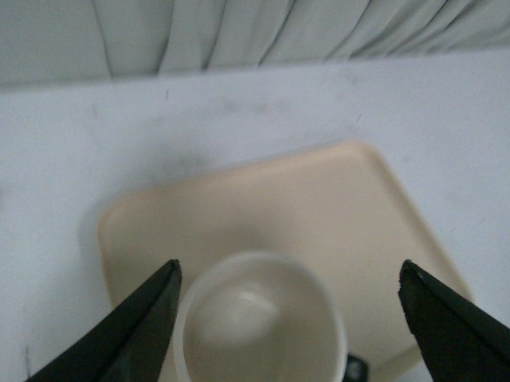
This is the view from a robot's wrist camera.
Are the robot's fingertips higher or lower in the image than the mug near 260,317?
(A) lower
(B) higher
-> (B)
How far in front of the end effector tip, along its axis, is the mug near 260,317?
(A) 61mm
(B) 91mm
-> (B)
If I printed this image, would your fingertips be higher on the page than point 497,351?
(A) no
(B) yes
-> (B)
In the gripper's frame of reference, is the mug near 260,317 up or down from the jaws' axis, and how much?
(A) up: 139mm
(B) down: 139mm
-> (B)
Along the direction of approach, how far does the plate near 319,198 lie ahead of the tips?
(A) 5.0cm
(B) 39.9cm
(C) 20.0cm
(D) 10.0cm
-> (C)
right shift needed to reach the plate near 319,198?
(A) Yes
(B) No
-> (A)
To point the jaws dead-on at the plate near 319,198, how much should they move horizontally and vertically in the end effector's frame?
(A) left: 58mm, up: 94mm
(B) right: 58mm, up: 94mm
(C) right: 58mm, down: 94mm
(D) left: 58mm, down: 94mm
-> (C)
